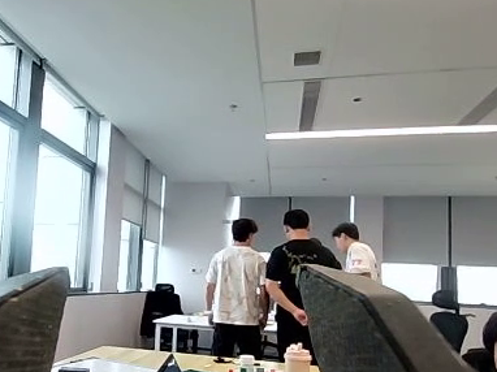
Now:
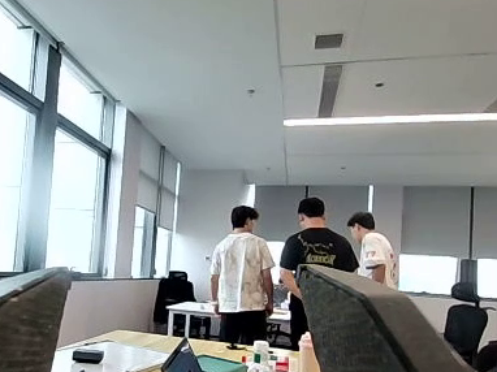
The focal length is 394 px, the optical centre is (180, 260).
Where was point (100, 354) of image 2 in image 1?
out of view
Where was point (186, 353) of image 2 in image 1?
[173, 368]
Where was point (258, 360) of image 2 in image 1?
out of view
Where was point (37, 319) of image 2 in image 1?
on the gripper
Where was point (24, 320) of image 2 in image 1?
on the gripper
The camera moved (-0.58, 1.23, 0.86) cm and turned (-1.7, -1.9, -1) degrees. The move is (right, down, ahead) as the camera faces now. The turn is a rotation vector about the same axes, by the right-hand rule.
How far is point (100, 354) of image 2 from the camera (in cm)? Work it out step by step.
In image 1: out of view, so can't triangulate
Depth by eye ≈ 148.6 cm
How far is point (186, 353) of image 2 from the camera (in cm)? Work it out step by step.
In image 1: (173, 368)
Lens distortion: small
Without the rotation = (173, 368) rotated by (1.7, 1.9, 1) degrees = (184, 355)
Shift in x = 184 - 186 = -2 px, too small to triangulate
Depth by eye ≈ 93.4 cm
